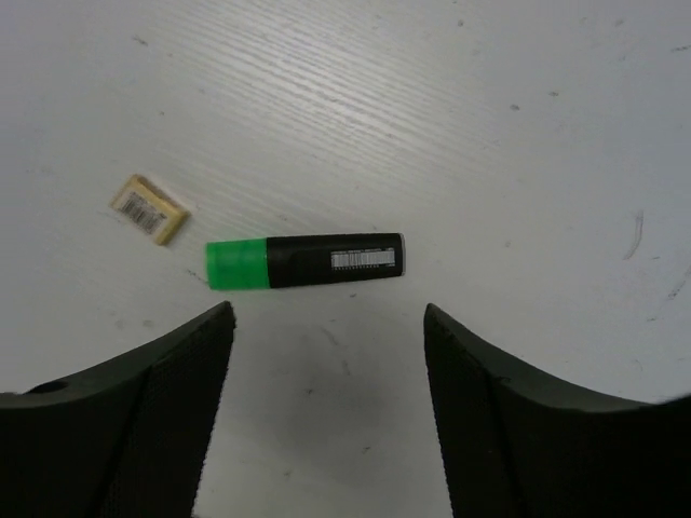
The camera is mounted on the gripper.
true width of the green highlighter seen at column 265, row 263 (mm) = 25
